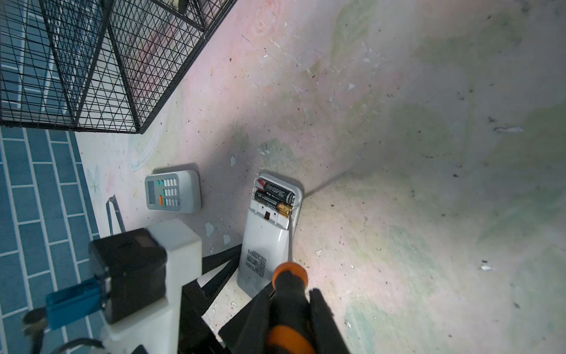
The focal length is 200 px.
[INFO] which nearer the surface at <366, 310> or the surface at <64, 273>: surface at <366, 310>
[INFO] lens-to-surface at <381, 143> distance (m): 0.150
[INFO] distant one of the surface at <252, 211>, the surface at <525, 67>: surface at <252, 211>
